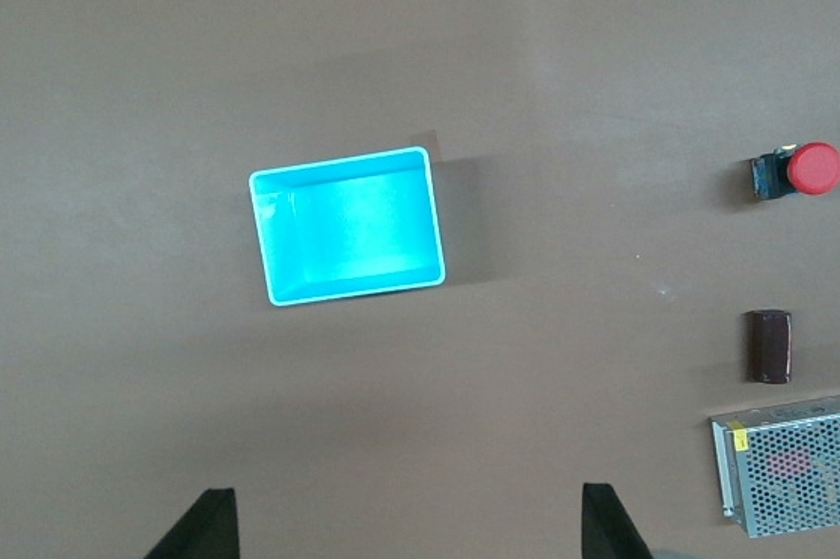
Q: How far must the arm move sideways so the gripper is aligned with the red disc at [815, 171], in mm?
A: right by 280 mm
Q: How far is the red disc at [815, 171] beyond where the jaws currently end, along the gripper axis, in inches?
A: about 10.9 in
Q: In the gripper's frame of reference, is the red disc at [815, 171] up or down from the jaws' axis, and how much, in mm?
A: up by 119 mm
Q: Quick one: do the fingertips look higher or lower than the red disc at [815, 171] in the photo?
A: lower
